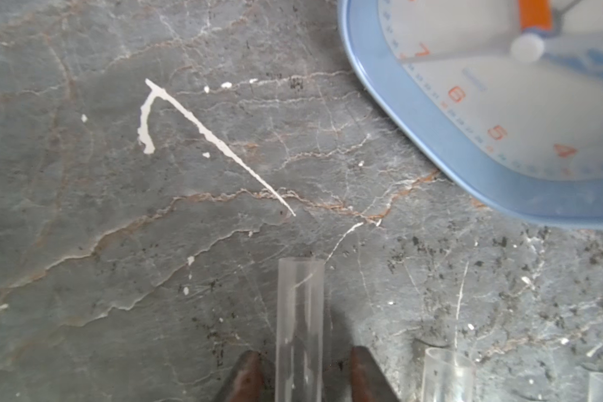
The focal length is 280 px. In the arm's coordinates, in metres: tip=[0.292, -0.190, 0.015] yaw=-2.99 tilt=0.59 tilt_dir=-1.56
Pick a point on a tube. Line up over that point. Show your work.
Tube: at (300, 304)
Going straight down, the gripper lands at: (303, 362)
Error right in the image ≈ -0.001 m
Error up in the image ≈ 0.018 m
Image right, in the arm's axes = (cos(yaw), sin(yaw)) = (cos(-2.99), sin(-2.99)) = (-0.989, -0.151)
Image up, in the arm's axes = (-sin(yaw), cos(yaw)) = (0.151, -0.989)
Move = error right × image right + error up × image up = -0.001 × (-0.989, -0.151) + 0.018 × (0.151, -0.989) = (0.004, -0.018) m
New position = tip + move = (0.292, -0.190) + (0.004, -0.018) = (0.296, -0.208) m
Distance to move = √(0.004² + (-0.018)²) = 0.018 m
Lined up already (within 0.02 m)? 0.018 < 0.02, so yes
